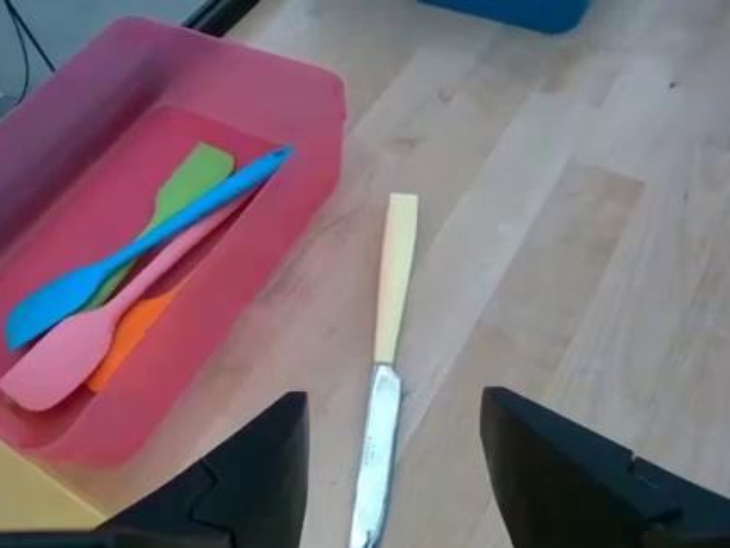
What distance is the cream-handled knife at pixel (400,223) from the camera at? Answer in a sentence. The camera sees the cream-handled knife at pixel (400,223) at a depth of 0.328 m.
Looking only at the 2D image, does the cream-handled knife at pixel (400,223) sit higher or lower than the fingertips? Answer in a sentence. In the 2D image, the cream-handled knife at pixel (400,223) appears higher than the fingertips.
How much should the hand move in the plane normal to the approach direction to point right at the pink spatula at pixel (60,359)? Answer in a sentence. In the gripper's frame, pointing the fingers straight at the pink spatula at pixel (60,359) calls for a shift of 0.168 m left and 0.075 m down.
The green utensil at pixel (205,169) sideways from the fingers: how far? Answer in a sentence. The lateral offset of the green utensil at pixel (205,169) from the gripper fingertips is 0.103 m left.
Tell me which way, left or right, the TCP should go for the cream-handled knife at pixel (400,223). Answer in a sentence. In this image, the cream-handled knife at pixel (400,223) sits on the gripper's right.
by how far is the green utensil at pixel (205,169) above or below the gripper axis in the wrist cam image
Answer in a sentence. Relative to where the jaws point in the wrist view, the green utensil at pixel (205,169) is 0.019 m up.
